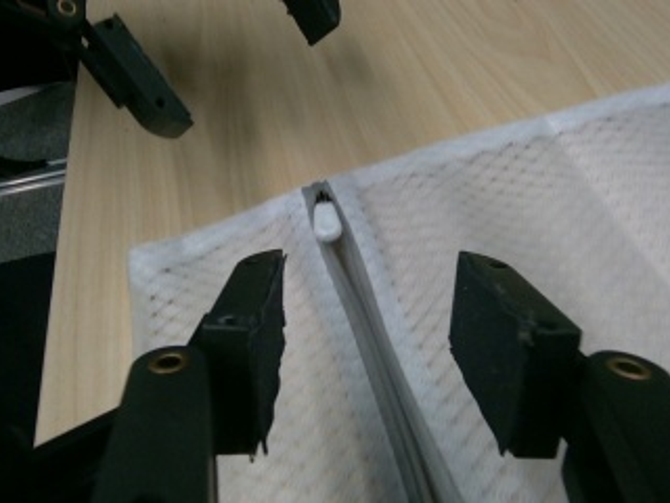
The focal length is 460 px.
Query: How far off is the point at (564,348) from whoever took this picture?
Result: roughly 70 mm
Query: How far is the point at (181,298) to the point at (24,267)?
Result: roughly 137 mm
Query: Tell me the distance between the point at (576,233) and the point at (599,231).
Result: roughly 9 mm
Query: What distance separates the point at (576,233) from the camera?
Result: roughly 182 mm
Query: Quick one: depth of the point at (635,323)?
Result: roughly 162 mm
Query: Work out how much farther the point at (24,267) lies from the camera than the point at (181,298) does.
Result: roughly 74 mm
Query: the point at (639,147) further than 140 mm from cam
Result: yes
